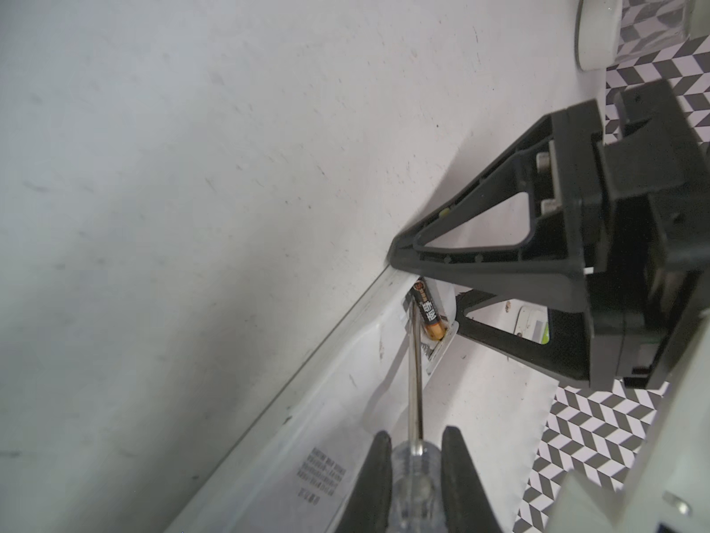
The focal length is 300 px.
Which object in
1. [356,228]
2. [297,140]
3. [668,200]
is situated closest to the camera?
[668,200]

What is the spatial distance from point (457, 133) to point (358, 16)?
0.073 meters

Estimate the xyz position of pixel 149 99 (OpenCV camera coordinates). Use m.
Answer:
(-0.043, -0.033, 0.074)

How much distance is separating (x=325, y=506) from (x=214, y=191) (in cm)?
10.1

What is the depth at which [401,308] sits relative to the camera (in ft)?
0.402

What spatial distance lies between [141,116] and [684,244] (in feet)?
0.390

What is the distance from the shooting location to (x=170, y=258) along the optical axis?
0.264 feet

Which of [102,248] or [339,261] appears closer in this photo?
[102,248]

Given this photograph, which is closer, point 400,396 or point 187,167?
point 187,167

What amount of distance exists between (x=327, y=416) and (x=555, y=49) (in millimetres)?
311

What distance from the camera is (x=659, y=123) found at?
0.068 m

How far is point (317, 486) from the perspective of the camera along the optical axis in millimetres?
100

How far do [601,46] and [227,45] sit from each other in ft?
1.071

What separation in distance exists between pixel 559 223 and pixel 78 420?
12.4cm

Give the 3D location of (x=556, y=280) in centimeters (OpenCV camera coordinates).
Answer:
(5.5, 0.3, 7.3)

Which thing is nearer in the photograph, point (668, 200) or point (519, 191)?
point (668, 200)

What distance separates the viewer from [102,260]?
0.073 metres

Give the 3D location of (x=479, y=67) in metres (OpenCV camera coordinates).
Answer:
(0.069, -0.102, 0.157)

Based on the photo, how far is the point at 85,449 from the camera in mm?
75

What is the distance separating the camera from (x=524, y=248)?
0.265ft

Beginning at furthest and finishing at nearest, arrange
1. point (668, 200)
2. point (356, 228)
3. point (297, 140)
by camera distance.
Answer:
point (356, 228)
point (297, 140)
point (668, 200)

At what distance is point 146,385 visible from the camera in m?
0.081

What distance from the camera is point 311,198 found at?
0.102 metres
